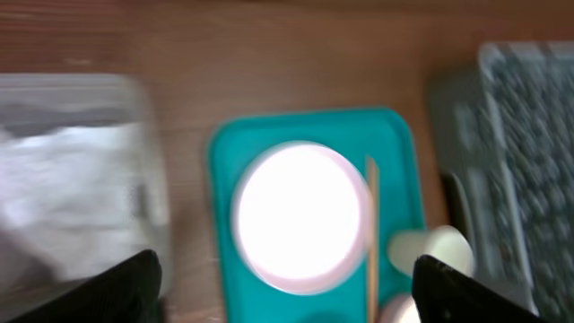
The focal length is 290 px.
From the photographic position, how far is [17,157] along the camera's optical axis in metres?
0.264

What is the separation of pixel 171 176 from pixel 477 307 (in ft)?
1.064

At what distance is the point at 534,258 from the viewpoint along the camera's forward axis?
0.512 m

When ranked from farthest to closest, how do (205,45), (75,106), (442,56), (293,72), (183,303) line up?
(442,56) > (293,72) > (205,45) > (183,303) > (75,106)

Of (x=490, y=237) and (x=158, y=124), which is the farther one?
(x=490, y=237)

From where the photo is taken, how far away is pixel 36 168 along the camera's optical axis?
26.7 centimetres

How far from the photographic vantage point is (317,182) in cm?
39.5

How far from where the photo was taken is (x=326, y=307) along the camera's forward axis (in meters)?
0.387

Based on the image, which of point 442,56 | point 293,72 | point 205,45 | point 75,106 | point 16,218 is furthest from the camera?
point 442,56

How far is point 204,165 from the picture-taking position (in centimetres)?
35.0

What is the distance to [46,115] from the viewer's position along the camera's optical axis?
288mm

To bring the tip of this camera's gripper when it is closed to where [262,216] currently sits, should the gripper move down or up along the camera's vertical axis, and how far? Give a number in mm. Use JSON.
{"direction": "down", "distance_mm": 34}

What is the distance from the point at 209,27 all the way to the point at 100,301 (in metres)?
0.368

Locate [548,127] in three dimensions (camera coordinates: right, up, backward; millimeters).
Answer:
(475, 63, -526)

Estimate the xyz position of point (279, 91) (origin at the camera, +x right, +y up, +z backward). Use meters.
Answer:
(-0.012, 0.096, -0.394)

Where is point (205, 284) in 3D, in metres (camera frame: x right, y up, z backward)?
(-0.096, -0.143, -0.339)

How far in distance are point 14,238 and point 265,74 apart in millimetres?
314

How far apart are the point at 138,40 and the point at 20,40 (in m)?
0.110

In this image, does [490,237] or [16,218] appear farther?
[490,237]

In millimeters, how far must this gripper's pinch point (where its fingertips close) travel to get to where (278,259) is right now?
284

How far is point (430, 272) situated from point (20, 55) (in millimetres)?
405

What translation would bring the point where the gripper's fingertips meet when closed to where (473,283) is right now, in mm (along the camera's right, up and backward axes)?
(47, 4, 23)

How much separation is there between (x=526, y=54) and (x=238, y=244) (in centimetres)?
50.0

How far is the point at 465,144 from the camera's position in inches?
17.01

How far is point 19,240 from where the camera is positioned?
267 mm

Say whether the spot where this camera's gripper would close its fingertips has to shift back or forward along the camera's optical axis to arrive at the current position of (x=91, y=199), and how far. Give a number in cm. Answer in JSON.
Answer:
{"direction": "forward", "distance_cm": 18.1}
